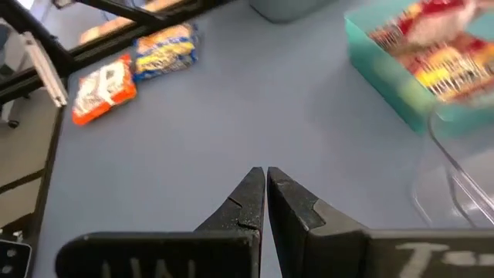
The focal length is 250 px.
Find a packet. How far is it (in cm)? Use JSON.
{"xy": [106, 87], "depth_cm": 42.4}
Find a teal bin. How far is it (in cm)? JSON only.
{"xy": [407, 96], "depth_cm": 26.8}
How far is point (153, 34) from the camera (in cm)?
57.0
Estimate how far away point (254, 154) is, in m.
0.32
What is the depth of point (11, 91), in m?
0.55
